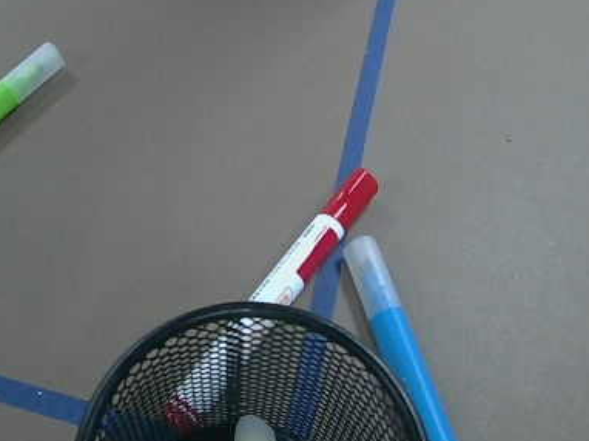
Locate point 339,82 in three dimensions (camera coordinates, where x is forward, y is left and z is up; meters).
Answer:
(0.384, -0.024, 0.073)

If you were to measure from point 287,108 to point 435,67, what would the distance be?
0.282 feet

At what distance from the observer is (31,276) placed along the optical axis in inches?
12.06

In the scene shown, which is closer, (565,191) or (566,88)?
(565,191)

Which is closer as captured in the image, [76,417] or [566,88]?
[76,417]

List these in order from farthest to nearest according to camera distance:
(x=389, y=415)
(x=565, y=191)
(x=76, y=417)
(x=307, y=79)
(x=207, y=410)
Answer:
(x=307, y=79) → (x=565, y=191) → (x=76, y=417) → (x=207, y=410) → (x=389, y=415)

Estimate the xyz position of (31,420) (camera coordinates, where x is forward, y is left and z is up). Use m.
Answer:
(0.272, 0.103, -0.078)

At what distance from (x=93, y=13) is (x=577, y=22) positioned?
275 millimetres

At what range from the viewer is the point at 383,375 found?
19.7 cm

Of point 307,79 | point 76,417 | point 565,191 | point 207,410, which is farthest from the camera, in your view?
point 307,79

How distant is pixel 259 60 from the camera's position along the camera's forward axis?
0.39 m

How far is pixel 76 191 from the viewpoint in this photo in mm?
333

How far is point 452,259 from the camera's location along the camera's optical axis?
329 millimetres

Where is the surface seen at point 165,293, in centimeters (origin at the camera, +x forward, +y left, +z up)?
(30.7, 5.6, -3.2)

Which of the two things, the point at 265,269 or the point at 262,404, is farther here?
the point at 265,269

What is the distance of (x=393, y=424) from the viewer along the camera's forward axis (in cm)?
19.8

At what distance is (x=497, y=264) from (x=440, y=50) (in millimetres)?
134

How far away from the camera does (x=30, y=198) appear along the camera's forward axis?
1.078 feet

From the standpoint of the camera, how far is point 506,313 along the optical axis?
317 mm

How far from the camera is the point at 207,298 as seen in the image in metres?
0.31

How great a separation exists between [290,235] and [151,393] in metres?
0.14

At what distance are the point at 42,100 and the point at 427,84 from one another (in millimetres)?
203

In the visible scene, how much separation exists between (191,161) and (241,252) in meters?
0.06
